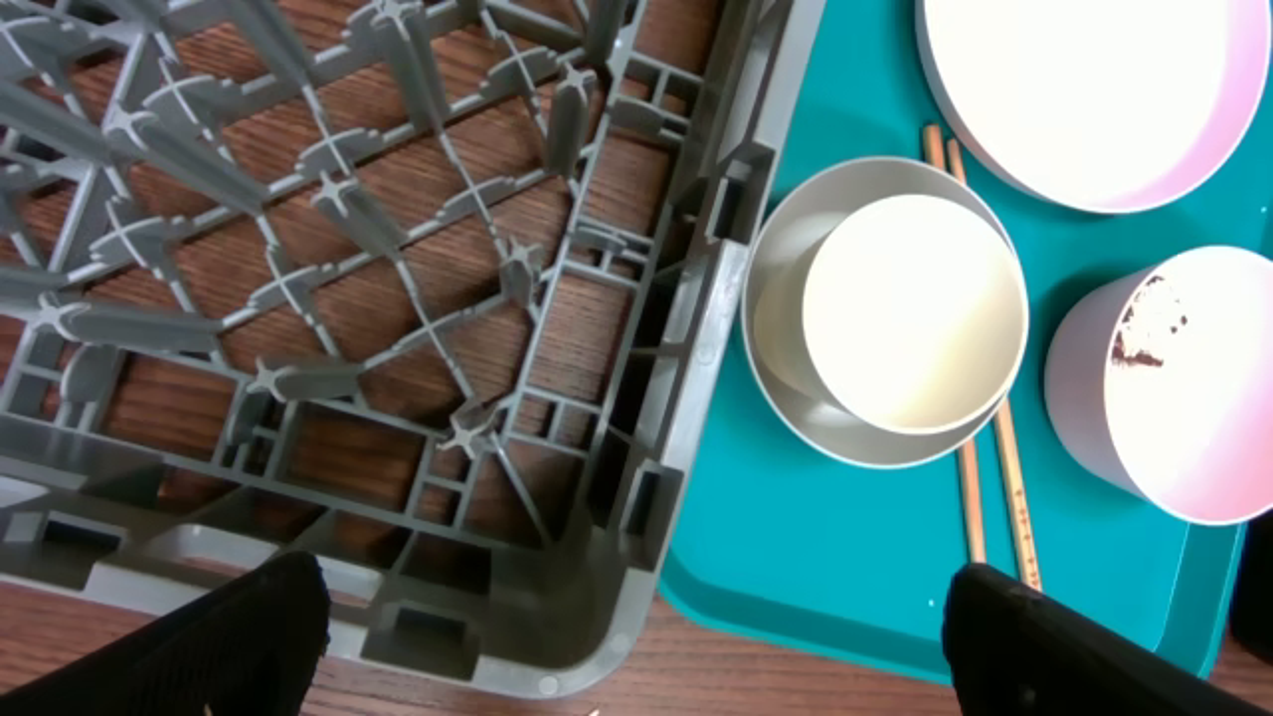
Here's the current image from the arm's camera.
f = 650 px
Jaw opening for the small white cup at (890, 329)? Answer: 8.0 cm
From this vantage point, how far off is the small white cup at (890, 329)? Answer: 20.6 cm
